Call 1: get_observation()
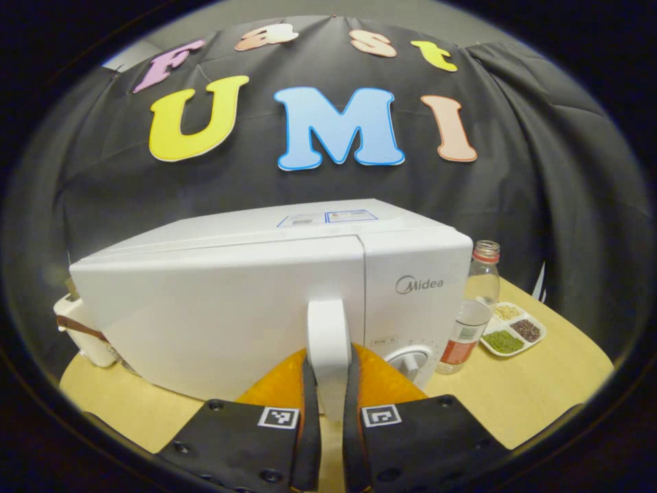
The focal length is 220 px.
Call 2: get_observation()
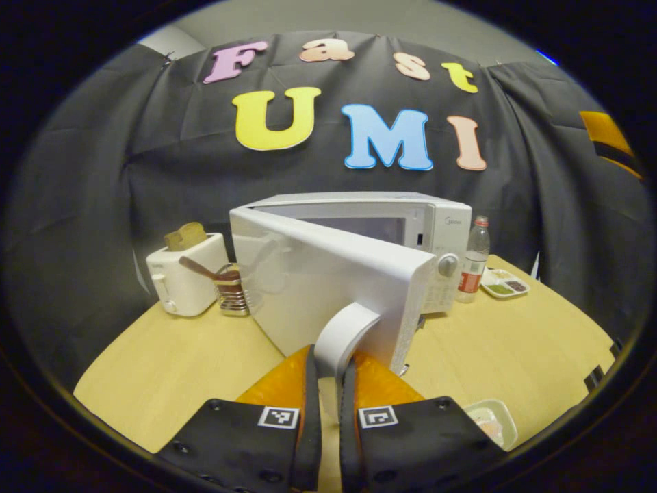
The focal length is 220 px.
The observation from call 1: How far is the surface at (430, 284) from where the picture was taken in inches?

5.1 in

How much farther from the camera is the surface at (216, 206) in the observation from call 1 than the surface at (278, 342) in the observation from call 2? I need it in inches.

10.2 in

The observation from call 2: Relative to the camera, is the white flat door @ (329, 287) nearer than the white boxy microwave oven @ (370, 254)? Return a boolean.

false

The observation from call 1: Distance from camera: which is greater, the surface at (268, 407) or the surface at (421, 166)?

the surface at (421, 166)

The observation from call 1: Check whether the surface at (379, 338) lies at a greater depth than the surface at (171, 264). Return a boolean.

true

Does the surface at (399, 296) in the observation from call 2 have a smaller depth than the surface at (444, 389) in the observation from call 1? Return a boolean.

true

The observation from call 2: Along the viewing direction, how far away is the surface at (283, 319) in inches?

9.8 in

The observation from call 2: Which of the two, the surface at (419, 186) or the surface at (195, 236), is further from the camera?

the surface at (419, 186)

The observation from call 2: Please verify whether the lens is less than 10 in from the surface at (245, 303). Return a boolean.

false

